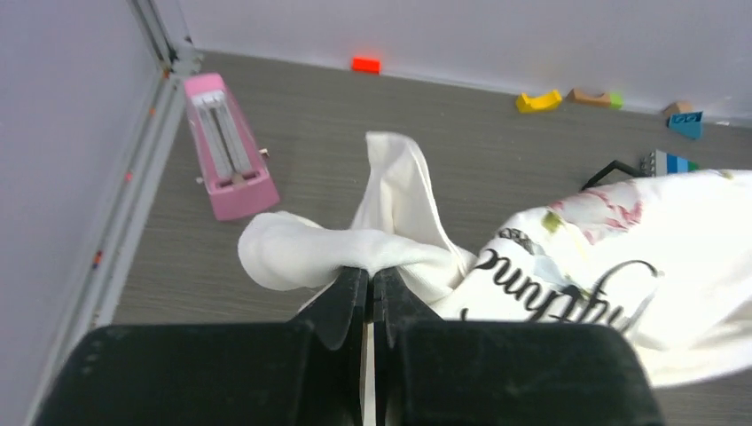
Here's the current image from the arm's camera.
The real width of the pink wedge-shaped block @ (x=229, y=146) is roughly 2.6 in.
